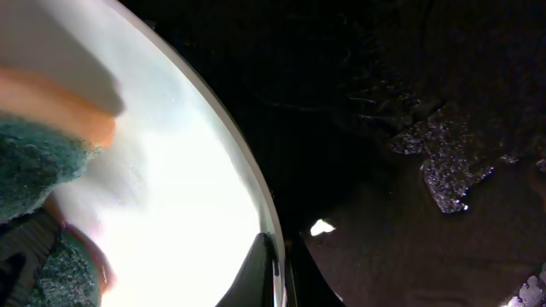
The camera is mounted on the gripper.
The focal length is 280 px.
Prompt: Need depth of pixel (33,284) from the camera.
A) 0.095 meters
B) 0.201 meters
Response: A

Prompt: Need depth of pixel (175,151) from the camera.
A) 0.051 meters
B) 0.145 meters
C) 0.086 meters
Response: C

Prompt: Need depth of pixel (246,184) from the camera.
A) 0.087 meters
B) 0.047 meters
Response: A

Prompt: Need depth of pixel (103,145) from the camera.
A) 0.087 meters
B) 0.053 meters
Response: A

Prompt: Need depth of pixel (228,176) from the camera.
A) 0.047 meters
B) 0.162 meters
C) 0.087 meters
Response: C

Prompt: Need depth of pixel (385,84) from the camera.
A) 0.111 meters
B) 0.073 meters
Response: B

